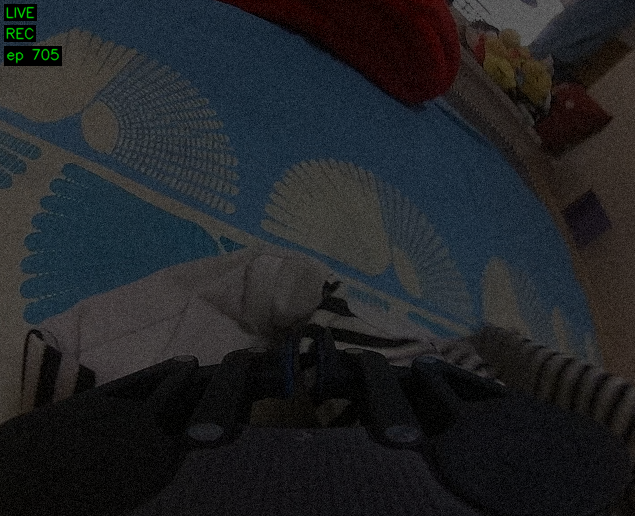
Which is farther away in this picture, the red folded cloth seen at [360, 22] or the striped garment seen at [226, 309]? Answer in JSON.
{"answer": "red folded cloth"}
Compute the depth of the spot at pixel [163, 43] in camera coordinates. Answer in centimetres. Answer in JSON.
{"answer_cm": 28.4}
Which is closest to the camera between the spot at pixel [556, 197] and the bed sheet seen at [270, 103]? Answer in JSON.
{"answer": "bed sheet seen at [270, 103]"}
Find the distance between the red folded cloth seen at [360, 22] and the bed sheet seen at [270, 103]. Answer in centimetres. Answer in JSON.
{"answer_cm": 27.5}
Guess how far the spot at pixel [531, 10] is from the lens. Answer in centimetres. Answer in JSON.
{"answer_cm": 123.9}
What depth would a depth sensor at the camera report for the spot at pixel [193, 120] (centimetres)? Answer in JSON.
{"answer_cm": 25.6}
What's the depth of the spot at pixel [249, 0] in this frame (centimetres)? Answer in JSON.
{"answer_cm": 41.1}
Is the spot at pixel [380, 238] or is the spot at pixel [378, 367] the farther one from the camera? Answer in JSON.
{"answer": "spot at pixel [380, 238]"}
